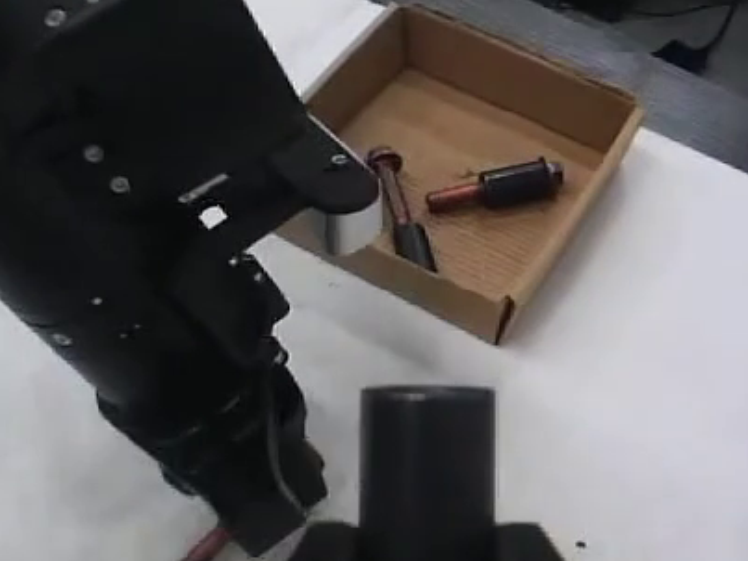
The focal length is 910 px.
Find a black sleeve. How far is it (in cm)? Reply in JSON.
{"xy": [427, 472], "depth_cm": 11.3}
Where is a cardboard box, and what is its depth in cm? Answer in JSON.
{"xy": [446, 119], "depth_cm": 52.1}
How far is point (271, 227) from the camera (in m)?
0.291
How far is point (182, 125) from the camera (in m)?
0.237
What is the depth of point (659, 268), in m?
0.474
